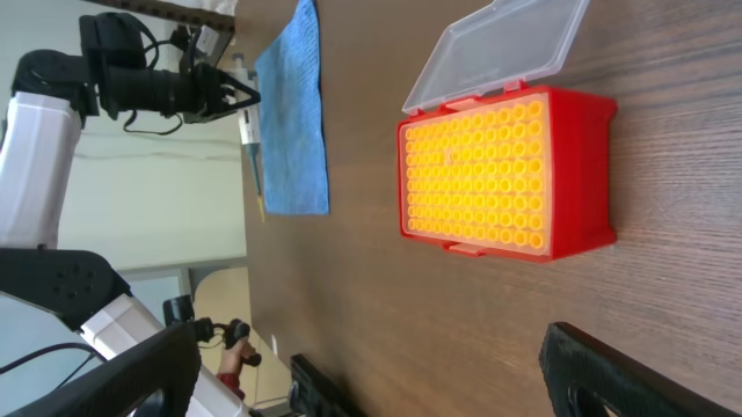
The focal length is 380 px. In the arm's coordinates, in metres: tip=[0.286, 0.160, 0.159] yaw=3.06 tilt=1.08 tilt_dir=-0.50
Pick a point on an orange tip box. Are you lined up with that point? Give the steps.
Orange tip box: pixel (503, 154)
Going straight down, the gripper lands at: (678, 256)
Error right in the image ≈ -0.060 m
Error up in the image ≈ 0.048 m
Image right, in the arm's axes = (cos(yaw), sin(yaw)) = (cos(3.06), sin(3.06)) = (-0.997, 0.082)
Image up, in the arm's axes = (-sin(yaw), cos(yaw)) = (-0.082, -0.997)
Move = error right × image right + error up × image up = -0.060 × (-0.997, 0.082) + 0.048 × (-0.082, -0.997) = (0.056, -0.053) m
Goal = tip + move = (0.286, 0.160) + (0.056, -0.053) = (0.342, 0.107) m
Distance to move = √(0.056² + (-0.053)²) = 0.077 m
Lined up (within 0.02 m)? 0.077 ≥ 0.02, so no
